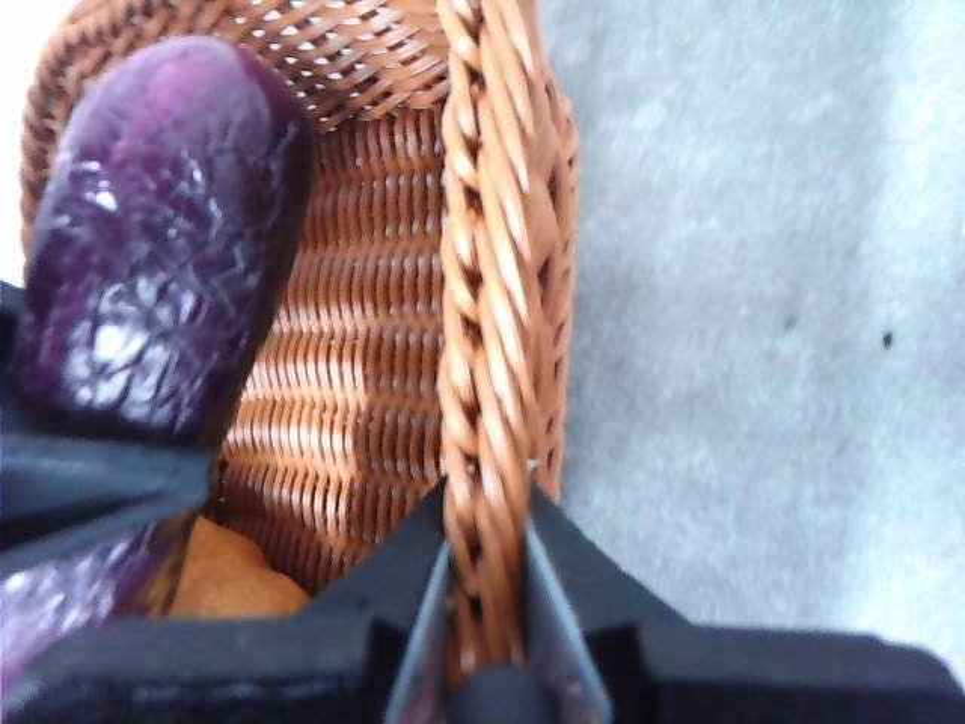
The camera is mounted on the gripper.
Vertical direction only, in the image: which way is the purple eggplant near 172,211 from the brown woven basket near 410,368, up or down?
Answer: up
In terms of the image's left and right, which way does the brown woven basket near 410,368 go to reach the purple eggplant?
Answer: left
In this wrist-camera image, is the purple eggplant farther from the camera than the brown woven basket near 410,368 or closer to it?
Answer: closer
